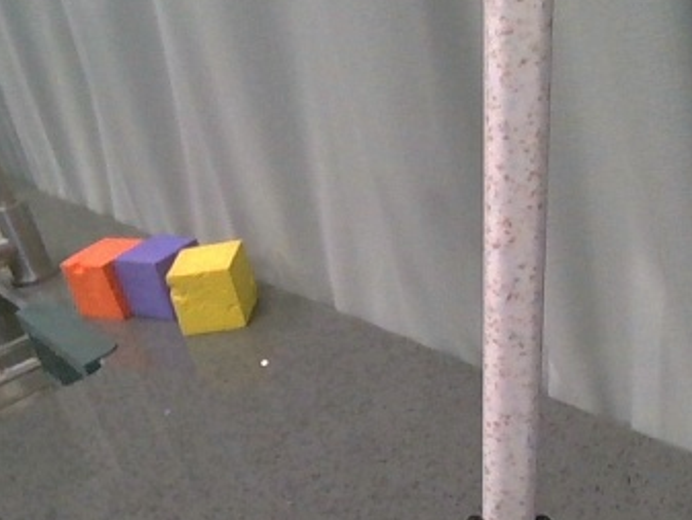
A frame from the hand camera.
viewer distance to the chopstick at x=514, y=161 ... 3.1 inches
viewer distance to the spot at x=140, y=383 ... 27.2 inches
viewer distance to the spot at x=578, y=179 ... 18.0 inches
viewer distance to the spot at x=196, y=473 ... 21.6 inches
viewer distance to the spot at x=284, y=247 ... 29.2 inches
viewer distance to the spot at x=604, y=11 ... 15.1 inches
